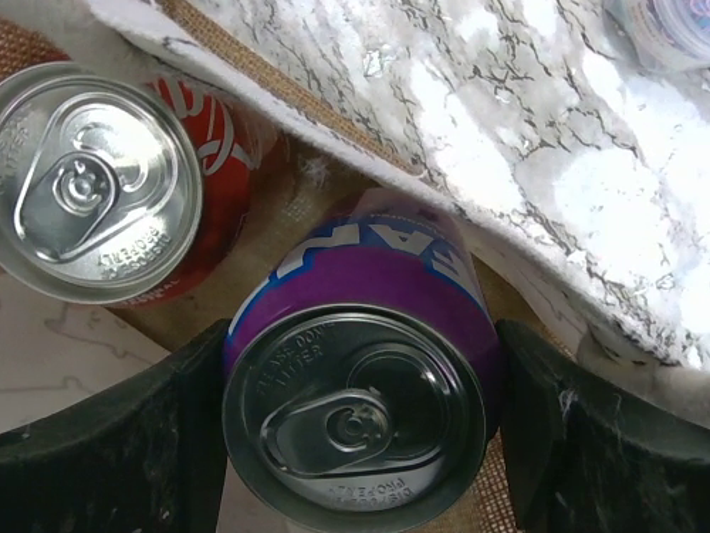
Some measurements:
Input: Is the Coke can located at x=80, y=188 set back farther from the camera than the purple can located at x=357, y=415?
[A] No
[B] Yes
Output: [B]
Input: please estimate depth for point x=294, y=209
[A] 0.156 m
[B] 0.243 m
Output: [B]
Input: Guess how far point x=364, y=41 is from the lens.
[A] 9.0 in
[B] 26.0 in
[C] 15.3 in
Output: [A]
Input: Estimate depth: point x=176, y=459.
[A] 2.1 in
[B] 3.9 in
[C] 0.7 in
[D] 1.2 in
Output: [B]
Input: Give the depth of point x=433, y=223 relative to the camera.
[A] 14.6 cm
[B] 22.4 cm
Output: [A]
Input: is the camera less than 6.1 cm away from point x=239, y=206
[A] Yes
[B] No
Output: [B]
